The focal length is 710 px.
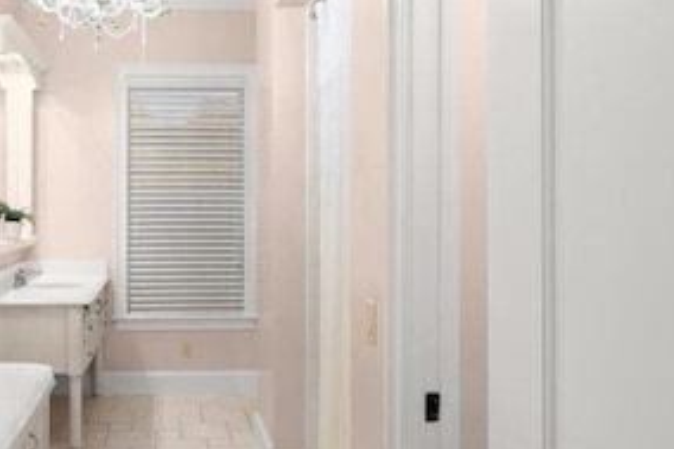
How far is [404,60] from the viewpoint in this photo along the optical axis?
1.67m

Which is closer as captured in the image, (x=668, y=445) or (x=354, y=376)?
(x=668, y=445)

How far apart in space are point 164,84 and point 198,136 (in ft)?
1.48

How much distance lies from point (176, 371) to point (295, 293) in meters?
1.74

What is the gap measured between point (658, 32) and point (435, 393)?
1158 millimetres

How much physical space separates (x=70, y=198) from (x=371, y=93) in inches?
140

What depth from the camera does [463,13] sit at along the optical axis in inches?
77.9

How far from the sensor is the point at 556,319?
85 cm

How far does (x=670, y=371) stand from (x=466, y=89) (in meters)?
1.38

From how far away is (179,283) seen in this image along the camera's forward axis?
5.07 meters

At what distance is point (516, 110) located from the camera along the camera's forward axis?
914mm

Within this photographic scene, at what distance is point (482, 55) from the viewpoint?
2.02 meters

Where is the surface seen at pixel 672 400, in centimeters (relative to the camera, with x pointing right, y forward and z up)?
(28, 69, -15)

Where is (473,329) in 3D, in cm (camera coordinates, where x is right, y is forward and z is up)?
(33, 195, -27)

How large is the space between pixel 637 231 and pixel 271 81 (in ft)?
10.6

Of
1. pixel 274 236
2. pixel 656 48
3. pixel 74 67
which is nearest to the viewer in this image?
pixel 656 48

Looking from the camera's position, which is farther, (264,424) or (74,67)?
(74,67)

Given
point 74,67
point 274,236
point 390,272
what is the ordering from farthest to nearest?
point 74,67
point 274,236
point 390,272

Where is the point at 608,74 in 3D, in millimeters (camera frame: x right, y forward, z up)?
(254, 755, 147)

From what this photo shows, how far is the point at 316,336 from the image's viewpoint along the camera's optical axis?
372cm

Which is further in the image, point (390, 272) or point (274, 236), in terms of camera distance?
point (274, 236)

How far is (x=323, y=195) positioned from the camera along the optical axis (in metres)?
3.33

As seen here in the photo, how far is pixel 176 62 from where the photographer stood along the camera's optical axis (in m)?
5.00
